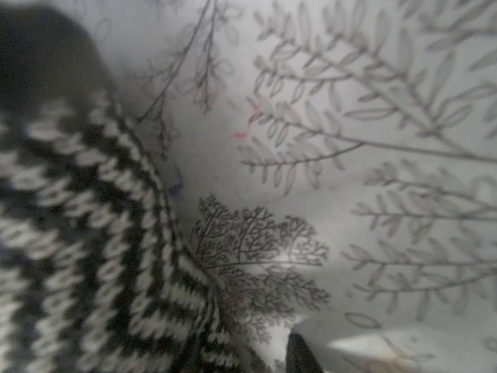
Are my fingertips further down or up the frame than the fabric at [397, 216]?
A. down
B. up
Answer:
A
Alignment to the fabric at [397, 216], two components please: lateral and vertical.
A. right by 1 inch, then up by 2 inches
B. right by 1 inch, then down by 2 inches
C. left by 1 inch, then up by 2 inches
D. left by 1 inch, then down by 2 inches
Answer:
A
